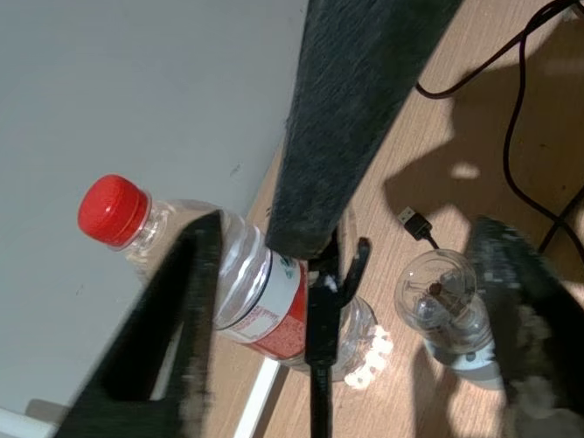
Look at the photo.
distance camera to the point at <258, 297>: 317 millimetres
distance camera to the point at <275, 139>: 592 millimetres
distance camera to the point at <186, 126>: 514 millimetres
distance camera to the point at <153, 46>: 486 millimetres
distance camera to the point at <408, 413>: 359 millimetres
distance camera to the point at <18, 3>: 410 millimetres
